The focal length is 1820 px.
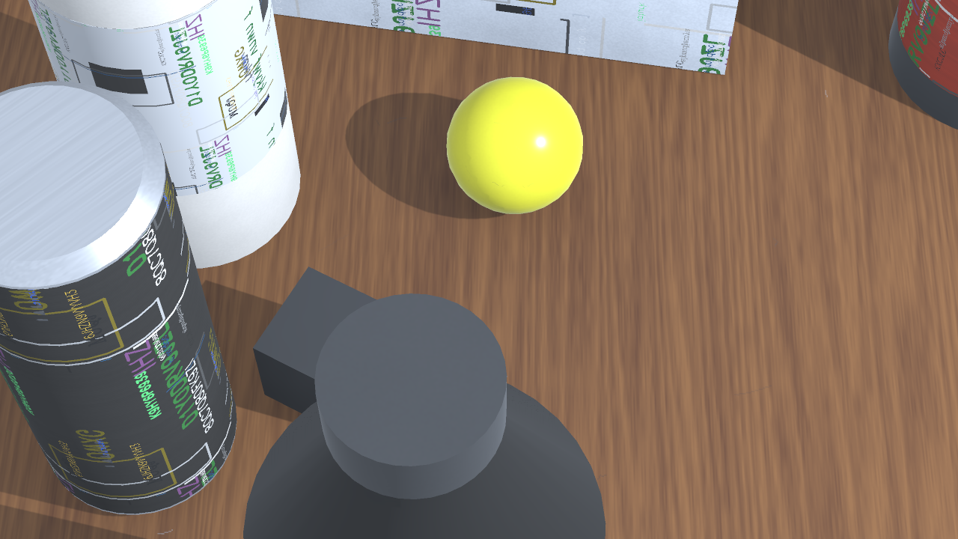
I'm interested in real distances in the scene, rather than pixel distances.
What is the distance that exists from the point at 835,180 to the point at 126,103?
0.769 ft

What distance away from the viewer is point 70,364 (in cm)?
41.2

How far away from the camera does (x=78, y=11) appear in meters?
0.430

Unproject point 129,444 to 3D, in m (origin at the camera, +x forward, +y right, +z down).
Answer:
(0.453, -0.087, 0.044)

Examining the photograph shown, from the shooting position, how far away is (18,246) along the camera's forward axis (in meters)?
0.381

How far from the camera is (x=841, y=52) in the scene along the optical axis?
0.570 m

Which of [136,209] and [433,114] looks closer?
[136,209]

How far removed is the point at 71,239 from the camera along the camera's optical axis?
0.382 metres

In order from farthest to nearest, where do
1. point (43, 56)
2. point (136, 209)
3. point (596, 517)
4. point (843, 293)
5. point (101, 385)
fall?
point (43, 56), point (843, 293), point (101, 385), point (136, 209), point (596, 517)

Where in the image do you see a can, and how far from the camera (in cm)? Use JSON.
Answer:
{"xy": [105, 304], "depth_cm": 39.5}

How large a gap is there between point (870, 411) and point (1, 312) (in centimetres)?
24.4

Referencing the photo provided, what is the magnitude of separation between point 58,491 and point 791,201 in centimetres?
22.8

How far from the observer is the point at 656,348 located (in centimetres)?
51.9

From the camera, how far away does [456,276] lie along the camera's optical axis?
20.91 inches

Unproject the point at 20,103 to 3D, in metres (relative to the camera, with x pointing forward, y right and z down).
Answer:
(0.400, -0.101, -0.036)

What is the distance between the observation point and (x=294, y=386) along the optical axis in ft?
1.625

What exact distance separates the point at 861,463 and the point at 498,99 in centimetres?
14.3

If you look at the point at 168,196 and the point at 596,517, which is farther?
the point at 168,196
